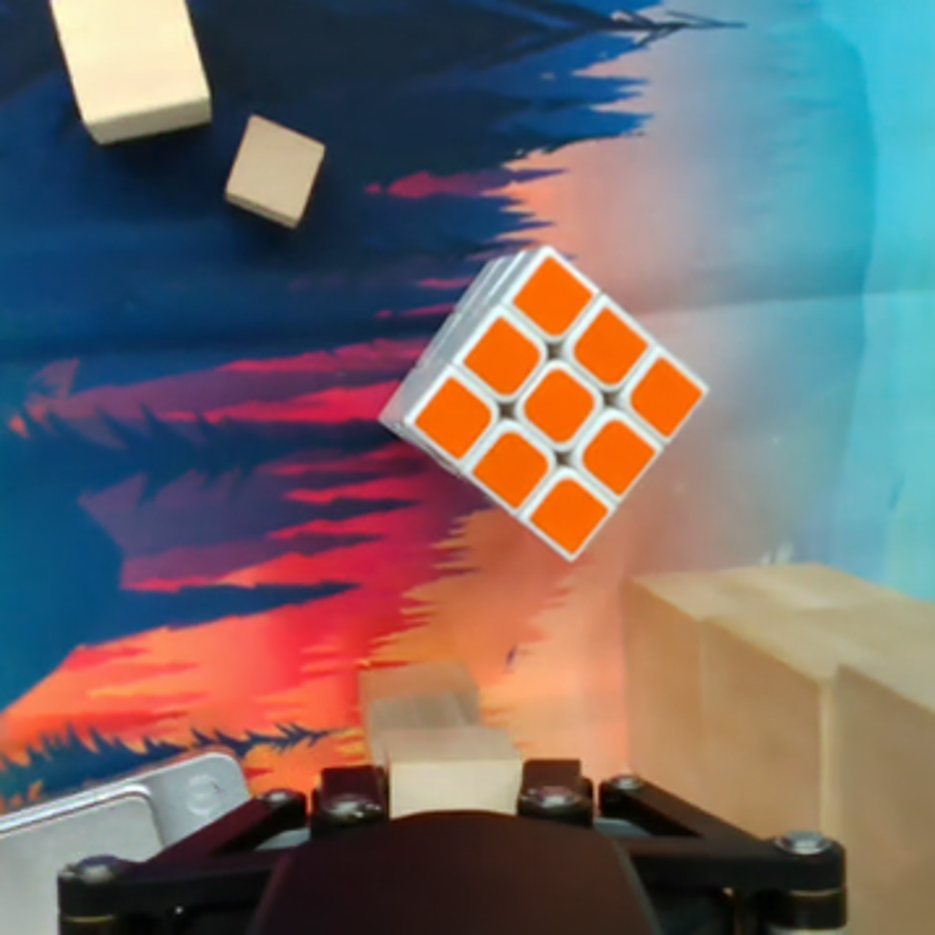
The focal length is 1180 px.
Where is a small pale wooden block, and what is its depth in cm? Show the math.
Position in the image: (278, 163)
Endpoints: (258, 212), (290, 132)
Size in the image = √((290 - 258)² + (212 - 132)²) = 86 px
True size ≈ 2.2 cm
Depth = focal length × true size / size in the image = 1180 × 2.2 / 86 = 30.2 cm
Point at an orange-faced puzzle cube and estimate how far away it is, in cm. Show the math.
Position in the image: (544, 400)
Endpoints: (476, 484), (617, 303)
Size in the image = √((617 - 476)² + (484 - 303)²) = 229 px
True size ≈ 5.5 cm
Depth = focal length × true size / size in the image = 1180 × 5.5 / 229 = 28.3 cm
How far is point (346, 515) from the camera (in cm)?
33.2
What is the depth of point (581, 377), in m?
0.28
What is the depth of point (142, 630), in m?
0.33
